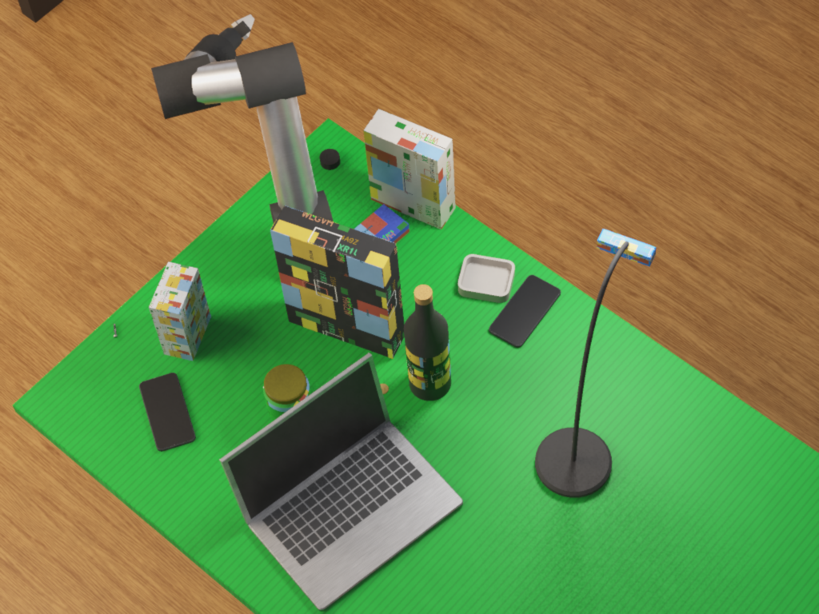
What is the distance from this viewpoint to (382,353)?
3.23 metres

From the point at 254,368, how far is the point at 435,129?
146.3cm

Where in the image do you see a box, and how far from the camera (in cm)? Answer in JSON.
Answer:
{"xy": [339, 281], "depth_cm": 307.9}

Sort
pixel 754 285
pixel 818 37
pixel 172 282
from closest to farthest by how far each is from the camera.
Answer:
pixel 172 282 → pixel 754 285 → pixel 818 37

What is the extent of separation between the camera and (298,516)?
3.06m

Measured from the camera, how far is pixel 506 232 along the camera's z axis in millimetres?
4367

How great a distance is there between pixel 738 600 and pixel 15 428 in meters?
1.89

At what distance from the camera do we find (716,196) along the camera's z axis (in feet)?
14.41

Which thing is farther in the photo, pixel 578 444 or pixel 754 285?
pixel 754 285

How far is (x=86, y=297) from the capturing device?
4326 mm

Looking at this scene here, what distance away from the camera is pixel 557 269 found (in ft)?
14.12

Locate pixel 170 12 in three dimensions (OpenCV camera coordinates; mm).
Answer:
(-638, -788, 4795)

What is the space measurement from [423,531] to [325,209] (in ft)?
2.00

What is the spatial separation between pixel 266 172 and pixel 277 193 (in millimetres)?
1305

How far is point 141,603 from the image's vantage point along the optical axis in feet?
12.79

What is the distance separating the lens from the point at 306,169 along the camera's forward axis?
10.398 ft

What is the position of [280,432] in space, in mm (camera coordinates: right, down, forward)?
(-214, 207, 2970)
